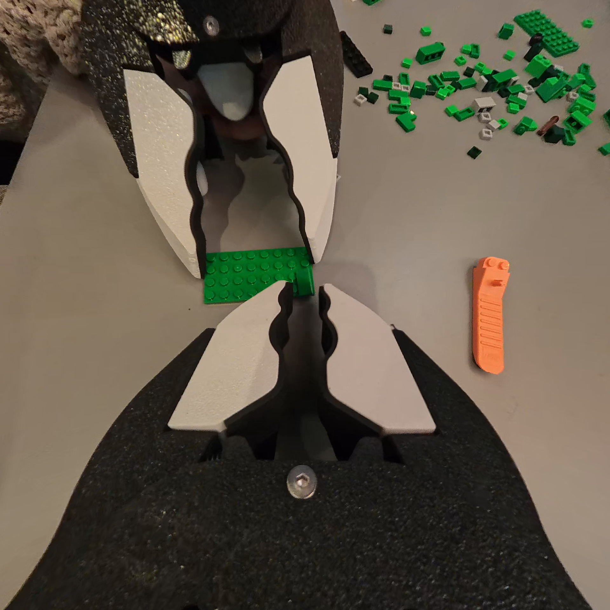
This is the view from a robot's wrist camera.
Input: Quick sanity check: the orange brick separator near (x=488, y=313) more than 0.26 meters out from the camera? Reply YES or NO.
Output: NO.
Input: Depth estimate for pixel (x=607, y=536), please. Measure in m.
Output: About 0.128 meters.
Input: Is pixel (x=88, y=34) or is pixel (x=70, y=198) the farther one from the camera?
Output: Pixel (x=70, y=198).
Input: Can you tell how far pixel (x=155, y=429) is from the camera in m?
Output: About 0.062 meters.
